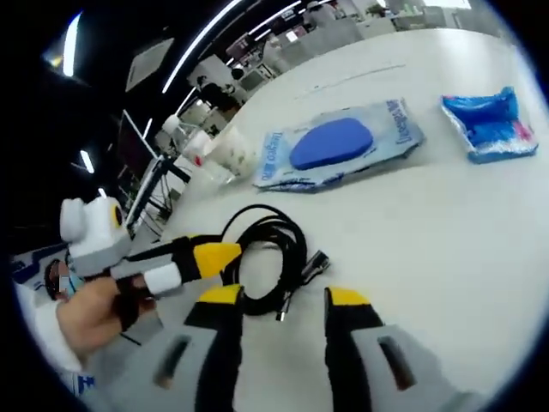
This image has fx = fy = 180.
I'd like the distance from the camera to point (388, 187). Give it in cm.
13.7 cm

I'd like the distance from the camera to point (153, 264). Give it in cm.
12.5 cm

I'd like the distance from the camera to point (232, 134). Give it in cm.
25.4 cm

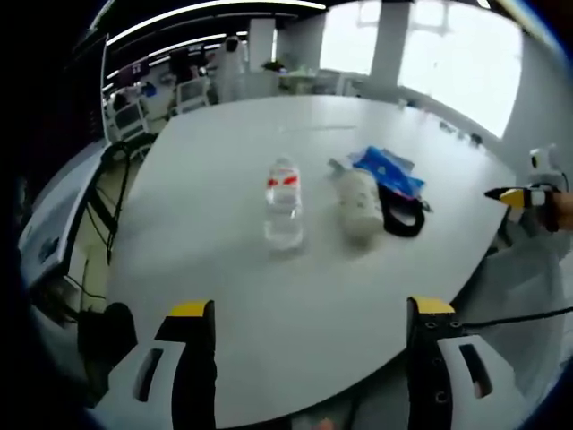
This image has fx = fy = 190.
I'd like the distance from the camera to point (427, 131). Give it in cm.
79.7 cm

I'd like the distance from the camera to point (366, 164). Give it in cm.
34.8 cm

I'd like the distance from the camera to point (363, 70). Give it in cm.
247.5 cm

